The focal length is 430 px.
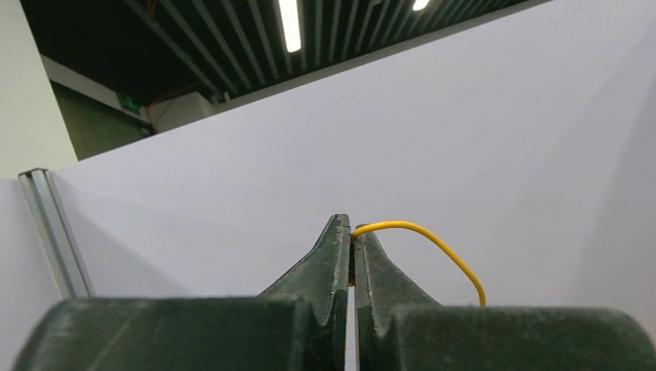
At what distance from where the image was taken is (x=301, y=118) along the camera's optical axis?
27.01 inches

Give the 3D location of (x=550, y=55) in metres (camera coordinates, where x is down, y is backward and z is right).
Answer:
(-0.220, -0.700, 0.376)

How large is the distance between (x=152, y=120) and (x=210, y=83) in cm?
57.1

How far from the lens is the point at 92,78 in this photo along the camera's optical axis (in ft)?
9.507

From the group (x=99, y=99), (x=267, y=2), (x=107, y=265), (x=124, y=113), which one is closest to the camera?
(x=107, y=265)

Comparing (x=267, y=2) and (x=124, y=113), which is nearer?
(x=267, y=2)

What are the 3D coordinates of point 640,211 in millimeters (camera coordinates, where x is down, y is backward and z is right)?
(46, -715, 544)

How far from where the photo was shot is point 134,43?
2.658 m

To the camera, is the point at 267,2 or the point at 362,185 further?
the point at 267,2

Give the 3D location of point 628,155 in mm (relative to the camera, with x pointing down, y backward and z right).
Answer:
(-52, -712, 522)

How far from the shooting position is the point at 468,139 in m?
0.700

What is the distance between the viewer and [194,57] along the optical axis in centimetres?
311.0

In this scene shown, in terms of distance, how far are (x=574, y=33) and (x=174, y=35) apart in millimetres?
2550

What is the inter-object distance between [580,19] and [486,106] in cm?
22.6

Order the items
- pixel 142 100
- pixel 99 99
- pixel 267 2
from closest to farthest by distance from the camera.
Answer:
pixel 267 2, pixel 99 99, pixel 142 100

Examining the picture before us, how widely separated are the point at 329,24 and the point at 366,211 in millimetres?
2752

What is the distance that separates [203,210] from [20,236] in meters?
0.239

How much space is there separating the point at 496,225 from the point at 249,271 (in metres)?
0.408

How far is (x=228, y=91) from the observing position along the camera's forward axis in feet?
12.592

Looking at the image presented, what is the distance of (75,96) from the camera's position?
2650 mm

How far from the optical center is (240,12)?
272.6 cm

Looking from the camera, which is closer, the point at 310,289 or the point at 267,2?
the point at 310,289

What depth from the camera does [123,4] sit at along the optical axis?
2.261 metres
